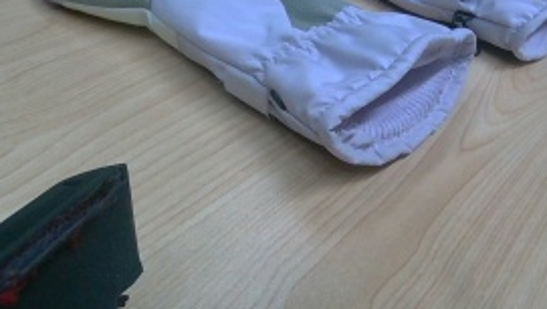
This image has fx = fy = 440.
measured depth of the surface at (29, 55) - 23.1 centimeters
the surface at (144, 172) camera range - 17.3 centimeters
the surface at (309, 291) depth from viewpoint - 13.7 centimeters
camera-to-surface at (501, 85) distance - 24.4 centimeters
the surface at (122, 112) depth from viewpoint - 20.1 centimeters
